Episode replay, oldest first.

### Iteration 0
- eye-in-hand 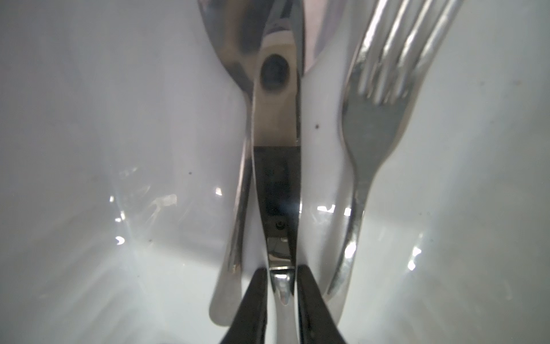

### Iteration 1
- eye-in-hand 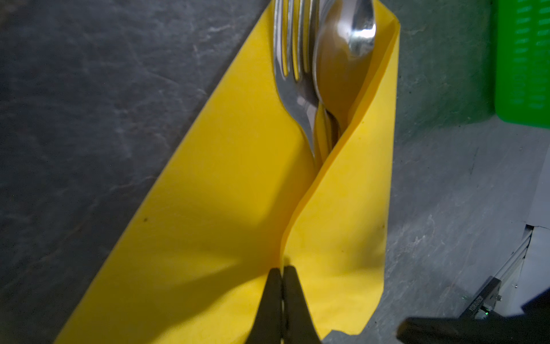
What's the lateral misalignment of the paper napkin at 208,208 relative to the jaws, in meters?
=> left 0.029 m
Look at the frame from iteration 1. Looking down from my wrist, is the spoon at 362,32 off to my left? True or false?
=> false
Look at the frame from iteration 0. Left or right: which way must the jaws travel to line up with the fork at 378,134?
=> right
